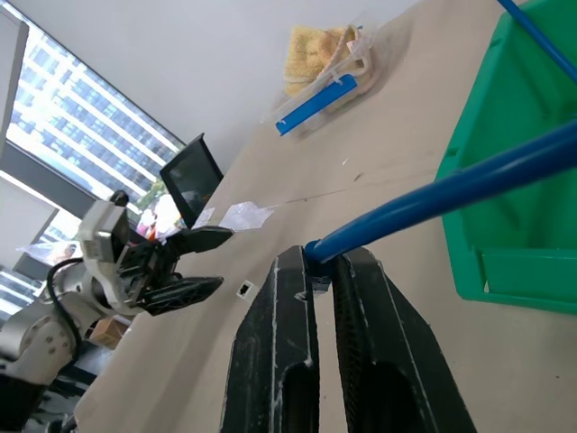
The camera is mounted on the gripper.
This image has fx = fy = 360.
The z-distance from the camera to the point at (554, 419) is 14.6 cm.
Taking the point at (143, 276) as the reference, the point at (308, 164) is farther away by 15.6 cm.
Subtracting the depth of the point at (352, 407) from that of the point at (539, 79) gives 14.9 cm.
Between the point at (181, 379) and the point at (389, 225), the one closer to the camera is the point at (389, 225).
